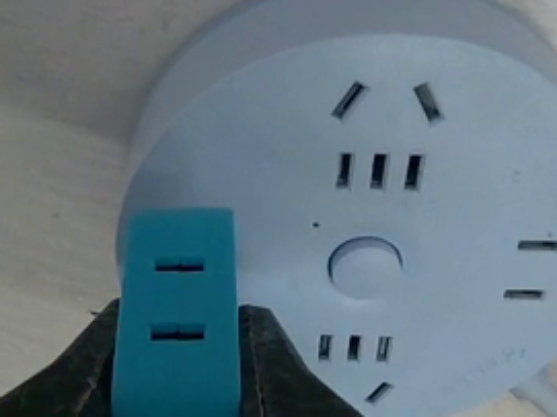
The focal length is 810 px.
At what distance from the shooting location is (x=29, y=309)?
0.206 meters

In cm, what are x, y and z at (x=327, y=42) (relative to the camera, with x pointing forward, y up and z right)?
(13.3, 2.7, 0.8)

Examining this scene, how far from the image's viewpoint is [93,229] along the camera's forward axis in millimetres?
191

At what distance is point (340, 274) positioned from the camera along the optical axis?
16.0 cm

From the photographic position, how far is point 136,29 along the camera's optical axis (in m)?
0.162

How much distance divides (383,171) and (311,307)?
35mm

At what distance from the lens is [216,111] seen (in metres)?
0.140

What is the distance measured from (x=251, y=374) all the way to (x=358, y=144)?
53 mm

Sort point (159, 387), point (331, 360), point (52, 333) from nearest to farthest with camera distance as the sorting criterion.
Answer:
1. point (159, 387)
2. point (331, 360)
3. point (52, 333)

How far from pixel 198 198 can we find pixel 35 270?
69mm

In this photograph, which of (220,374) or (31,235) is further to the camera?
(31,235)

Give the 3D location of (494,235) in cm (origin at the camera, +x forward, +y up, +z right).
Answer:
(15.7, -0.5, 4.1)

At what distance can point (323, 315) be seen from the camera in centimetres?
16.8

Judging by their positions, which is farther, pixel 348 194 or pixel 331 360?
pixel 331 360

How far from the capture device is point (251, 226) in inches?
6.07

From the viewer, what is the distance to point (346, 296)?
0.165 m

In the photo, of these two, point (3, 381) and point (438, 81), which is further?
point (3, 381)

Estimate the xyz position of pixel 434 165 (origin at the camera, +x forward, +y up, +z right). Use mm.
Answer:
(147, 8, 28)

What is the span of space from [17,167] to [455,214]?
97mm

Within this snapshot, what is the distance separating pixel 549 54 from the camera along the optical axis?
6.25 inches

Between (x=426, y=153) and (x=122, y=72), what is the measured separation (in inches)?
2.57

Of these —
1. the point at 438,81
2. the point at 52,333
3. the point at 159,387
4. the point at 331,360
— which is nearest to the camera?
the point at 159,387

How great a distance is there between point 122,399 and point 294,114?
0.204 ft
